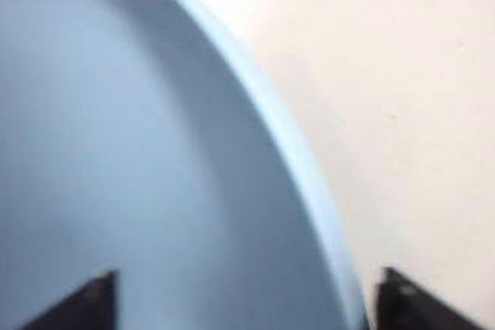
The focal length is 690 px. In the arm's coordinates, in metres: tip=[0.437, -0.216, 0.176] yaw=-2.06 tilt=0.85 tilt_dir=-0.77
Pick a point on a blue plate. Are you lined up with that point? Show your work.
Blue plate: at (35, 120)
Going straight down, the gripper lands at: (210, 324)
Offset right in the image ≈ -0.045 m
Offset up in the image ≈ 0.048 m
Image right, in the arm's axes = (cos(yaw), sin(yaw)) = (cos(-2.06), sin(-2.06)) = (-0.470, -0.883)
Image up, in the arm's axes = (-sin(yaw), cos(yaw)) = (0.883, -0.470)
Move = offset right × image right + offset up × image up = -0.045 × (-0.470, -0.883) + 0.048 × (0.883, -0.470) = (0.064, 0.017) m
Goal = tip + move = (0.437, -0.216) + (0.064, 0.017) = (0.501, -0.199) m
Distance to move = √(0.064² + 0.017²) = 0.066 m
Lined up (within 0.02 m)? 0.066 ≥ 0.02, so no
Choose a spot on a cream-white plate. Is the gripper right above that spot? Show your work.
Cream-white plate: at (485, 38)
Going straight down, the gripper lands at: (210, 324)
Offset right in the image ≈ 0.084 m
Offset up in the image ≈ 0.093 m
Image right, in the arm's axes = (cos(yaw), sin(yaw)) = (cos(-2.06), sin(-2.06)) = (-0.470, -0.883)
Image up, in the arm's axes = (-sin(yaw), cos(yaw)) = (0.883, -0.470)
Move = offset right × image right + offset up × image up = 0.084 × (-0.470, -0.883) + 0.093 × (0.883, -0.470) = (0.043, -0.118) m
Goal = tip + move = (0.437, -0.216) + (0.043, -0.118) = (0.480, -0.334) m
Distance to move = √(0.043² + (-0.118)²) = 0.126 m
Lined up (within 0.02 m)? 0.126 ≥ 0.02, so no
